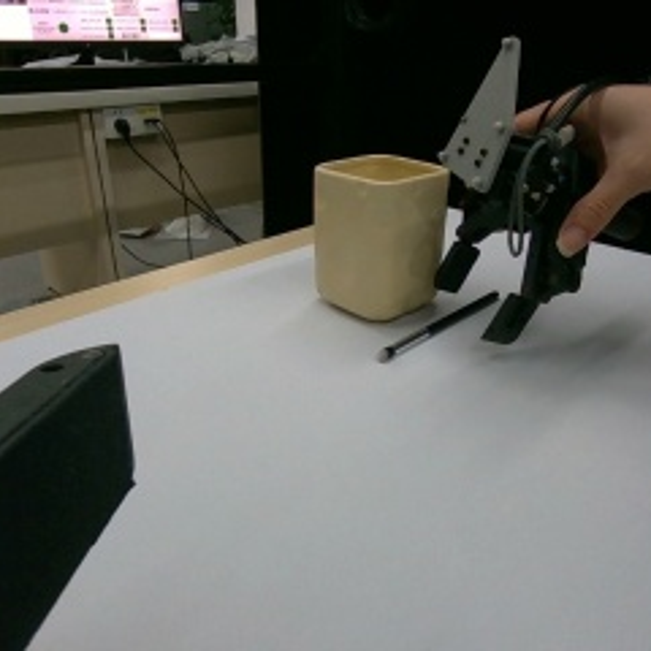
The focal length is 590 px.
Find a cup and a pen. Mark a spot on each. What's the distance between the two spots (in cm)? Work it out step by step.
Cup: pixel (381, 193), depth ≈ 41.7 cm
Pen: pixel (446, 321), depth ≈ 46.5 cm
Difference across the image ≈ 10.4 cm
Depth difference = 46.5 - 41.7 = 4.8 cm
Distance = sqrt(difference across the image^2 + depth difference^2) = sqrt(10.4^2 + 4.8^2) = 11.5 cm
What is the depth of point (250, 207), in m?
1.884
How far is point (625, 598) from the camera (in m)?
0.241
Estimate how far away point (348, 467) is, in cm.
31.0
